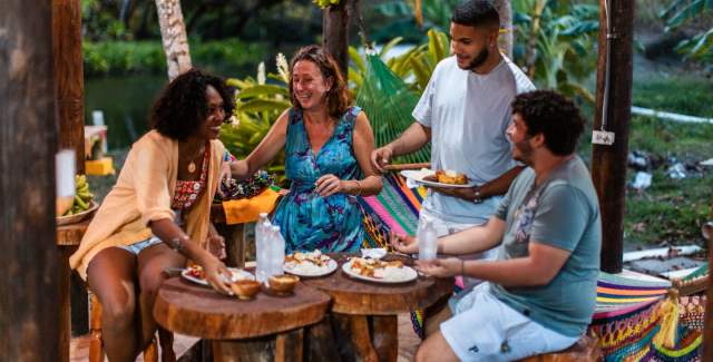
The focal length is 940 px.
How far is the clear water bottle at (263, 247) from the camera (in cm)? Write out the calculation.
Endpoints: (263, 212), (262, 282)
Physical size ≈ 24.1 cm
Apparent size = √((263 - 262)² + (282 - 212)²) = 70 px
Distance from the camera = focal length × physical size / apparent size = 940 × 24.1 / 70 = 323.6 cm
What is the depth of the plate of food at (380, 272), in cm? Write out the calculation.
Endpoints: (341, 267), (418, 275)
Physical size ≈ 26.8 cm
Apparent size = √((418 - 341)² + (275 - 267)²) = 77 px
Distance from the camera = focal length × physical size / apparent size = 940 × 26.8 / 77 = 327.2 cm
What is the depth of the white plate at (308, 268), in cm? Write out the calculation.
Endpoints: (284, 269), (337, 267)
Physical size ≈ 18.8 cm
Apparent size = √((337 - 284)² + (269 - 267)²) = 53 px
Distance from the camera = focal length × physical size / apparent size = 940 × 18.8 / 53 = 333.4 cm
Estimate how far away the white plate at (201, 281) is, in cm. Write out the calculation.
Endpoints: (180, 276), (255, 276)
Physical size ≈ 25.3 cm
Apparent size = 255 - 180 = 75 px
Distance from the camera = focal length × physical size / apparent size = 940 × 25.3 / 75 = 317.1 cm
